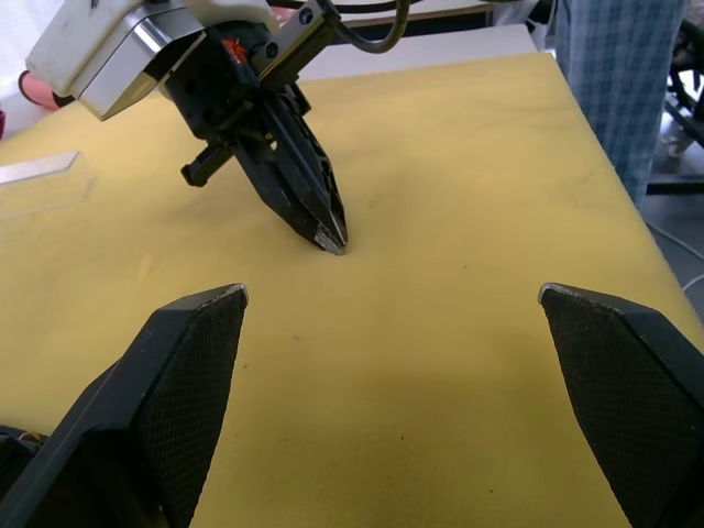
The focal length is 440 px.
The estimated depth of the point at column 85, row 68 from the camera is 15.3 centimetres.
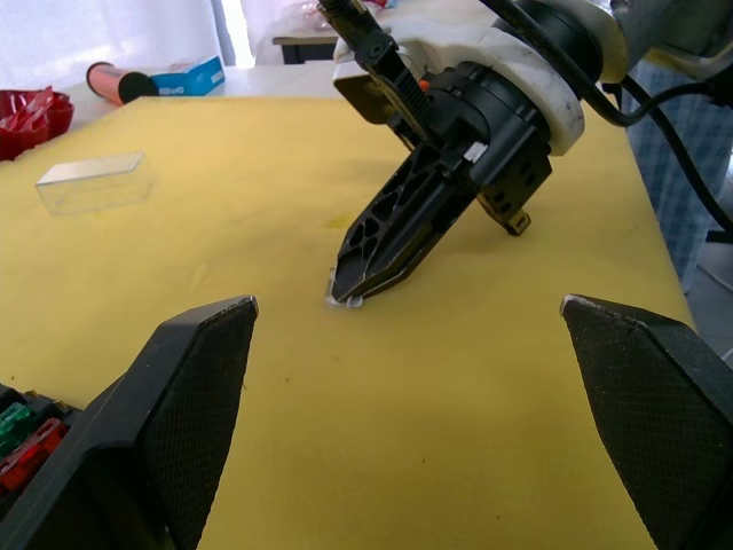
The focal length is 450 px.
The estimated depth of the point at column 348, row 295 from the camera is 20.0 centimetres.
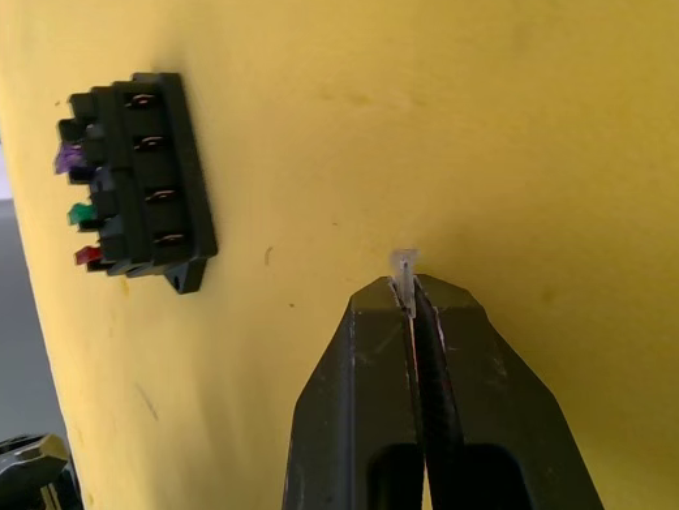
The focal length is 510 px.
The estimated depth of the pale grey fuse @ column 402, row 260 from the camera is 9.8 centimetres.
